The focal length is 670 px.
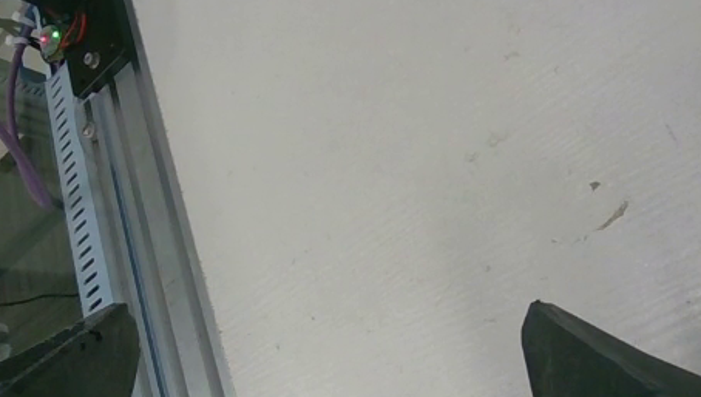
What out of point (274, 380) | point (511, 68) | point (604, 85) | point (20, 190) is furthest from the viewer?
point (20, 190)

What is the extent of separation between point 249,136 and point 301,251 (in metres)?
0.088

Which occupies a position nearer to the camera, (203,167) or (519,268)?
(519,268)

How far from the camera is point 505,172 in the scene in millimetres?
317

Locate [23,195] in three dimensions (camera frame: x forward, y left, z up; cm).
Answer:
(61.3, 30.4, 0.3)

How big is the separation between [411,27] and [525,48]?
6.8cm

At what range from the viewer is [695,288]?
0.262m

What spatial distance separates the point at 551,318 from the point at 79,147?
18.72 inches

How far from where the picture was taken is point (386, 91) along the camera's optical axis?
367mm

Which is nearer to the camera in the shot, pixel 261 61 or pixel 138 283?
pixel 261 61

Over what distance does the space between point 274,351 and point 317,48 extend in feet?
0.589

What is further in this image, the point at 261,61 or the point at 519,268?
the point at 261,61

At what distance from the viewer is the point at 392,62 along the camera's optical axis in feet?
1.207

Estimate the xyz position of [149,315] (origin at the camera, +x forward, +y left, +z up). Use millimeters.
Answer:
(453, 140, -81)

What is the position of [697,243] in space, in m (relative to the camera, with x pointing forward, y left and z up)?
(0.265, -0.137, -0.018)

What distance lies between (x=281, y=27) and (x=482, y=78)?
0.147m

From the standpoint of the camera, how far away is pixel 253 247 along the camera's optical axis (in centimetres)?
40.0

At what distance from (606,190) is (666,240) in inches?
1.27

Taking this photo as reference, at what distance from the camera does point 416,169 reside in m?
0.346

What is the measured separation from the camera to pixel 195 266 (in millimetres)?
430

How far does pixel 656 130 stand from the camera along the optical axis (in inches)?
11.13

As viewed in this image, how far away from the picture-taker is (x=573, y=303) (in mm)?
287

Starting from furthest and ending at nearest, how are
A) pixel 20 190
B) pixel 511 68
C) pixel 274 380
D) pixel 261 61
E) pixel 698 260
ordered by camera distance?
pixel 20 190 > pixel 261 61 > pixel 274 380 > pixel 511 68 > pixel 698 260
